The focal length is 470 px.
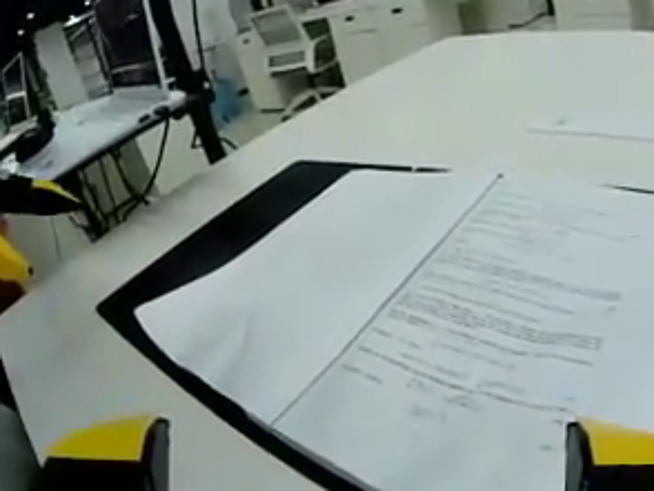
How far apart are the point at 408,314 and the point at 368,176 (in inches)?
9.49

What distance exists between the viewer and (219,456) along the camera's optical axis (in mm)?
251

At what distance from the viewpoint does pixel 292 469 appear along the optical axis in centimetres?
23.1

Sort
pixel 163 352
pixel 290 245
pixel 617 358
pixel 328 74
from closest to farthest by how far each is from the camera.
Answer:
1. pixel 617 358
2. pixel 163 352
3. pixel 290 245
4. pixel 328 74

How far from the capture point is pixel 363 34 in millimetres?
2710

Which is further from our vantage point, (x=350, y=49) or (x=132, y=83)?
(x=350, y=49)

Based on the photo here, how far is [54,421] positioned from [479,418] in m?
0.316

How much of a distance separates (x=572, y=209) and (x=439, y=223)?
4.30 inches

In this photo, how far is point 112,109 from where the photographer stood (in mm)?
705

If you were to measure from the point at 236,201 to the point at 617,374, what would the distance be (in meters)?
0.460

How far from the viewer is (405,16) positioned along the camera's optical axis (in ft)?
8.097

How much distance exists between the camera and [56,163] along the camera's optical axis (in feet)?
1.857

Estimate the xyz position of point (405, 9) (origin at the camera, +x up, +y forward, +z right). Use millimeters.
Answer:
(1364, 2456, 443)

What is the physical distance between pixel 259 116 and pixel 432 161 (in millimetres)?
3535

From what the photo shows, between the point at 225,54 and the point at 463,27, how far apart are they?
86.31 inches

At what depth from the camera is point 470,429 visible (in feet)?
0.670

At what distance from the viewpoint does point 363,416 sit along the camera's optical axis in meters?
0.236

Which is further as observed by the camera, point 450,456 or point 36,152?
point 36,152

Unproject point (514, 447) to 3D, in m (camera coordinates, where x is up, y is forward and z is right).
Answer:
(-0.093, 0.187, 0.083)

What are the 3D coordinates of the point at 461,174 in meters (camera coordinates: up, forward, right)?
(0.069, 0.439, 0.130)

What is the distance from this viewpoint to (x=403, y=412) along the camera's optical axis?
0.753 ft

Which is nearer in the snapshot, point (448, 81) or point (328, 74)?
point (448, 81)

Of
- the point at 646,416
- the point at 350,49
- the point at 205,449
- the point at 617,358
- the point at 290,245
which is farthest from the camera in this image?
the point at 350,49
